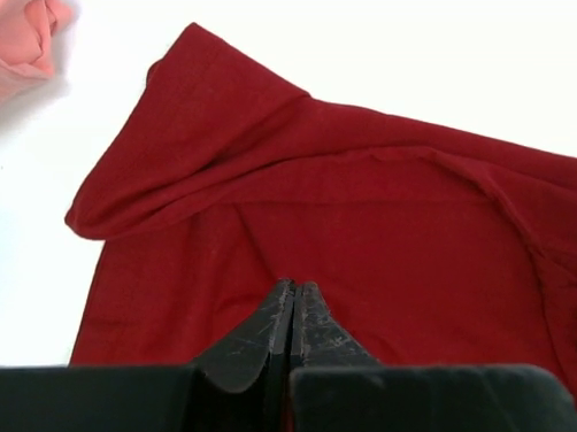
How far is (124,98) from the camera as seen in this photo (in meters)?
0.306

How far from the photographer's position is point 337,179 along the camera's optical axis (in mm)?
318

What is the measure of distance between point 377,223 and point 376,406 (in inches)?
12.00

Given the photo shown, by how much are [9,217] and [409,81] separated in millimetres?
290

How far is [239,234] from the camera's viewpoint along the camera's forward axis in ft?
1.049

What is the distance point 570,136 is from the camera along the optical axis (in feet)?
1.132

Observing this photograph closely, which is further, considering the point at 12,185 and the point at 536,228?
the point at 536,228

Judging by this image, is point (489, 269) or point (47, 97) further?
point (489, 269)

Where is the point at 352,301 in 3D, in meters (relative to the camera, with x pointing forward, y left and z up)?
(0.327, -0.047, -0.063)

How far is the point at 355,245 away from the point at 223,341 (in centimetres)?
24.4

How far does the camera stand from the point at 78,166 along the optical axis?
1.009 ft

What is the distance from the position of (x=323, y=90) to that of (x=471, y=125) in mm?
116

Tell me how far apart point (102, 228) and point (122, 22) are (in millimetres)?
134

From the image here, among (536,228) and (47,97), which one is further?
(536,228)

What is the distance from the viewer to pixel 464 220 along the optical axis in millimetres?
339

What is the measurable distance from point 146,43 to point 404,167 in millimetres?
194

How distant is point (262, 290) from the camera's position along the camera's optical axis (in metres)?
0.327

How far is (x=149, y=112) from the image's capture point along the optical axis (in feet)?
0.977

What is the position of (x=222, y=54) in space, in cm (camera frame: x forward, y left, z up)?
(29.7, 4.2, 10.4)

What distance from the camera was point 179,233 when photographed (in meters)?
0.317

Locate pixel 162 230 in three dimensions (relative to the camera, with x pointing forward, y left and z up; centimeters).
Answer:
(31.5, 8.6, -1.0)
